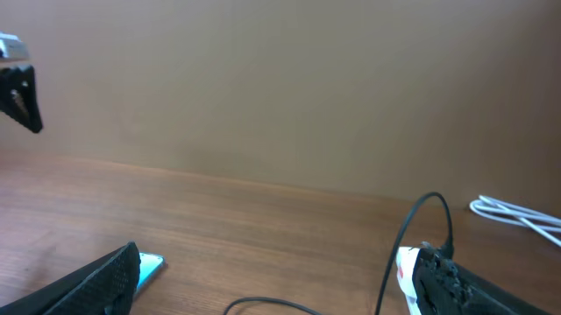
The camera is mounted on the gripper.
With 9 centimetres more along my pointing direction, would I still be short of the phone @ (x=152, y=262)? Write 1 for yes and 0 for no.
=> 1
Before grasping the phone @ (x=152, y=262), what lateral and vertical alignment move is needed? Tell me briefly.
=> Approximately 17.0 centimetres left and 21.8 centimetres down.
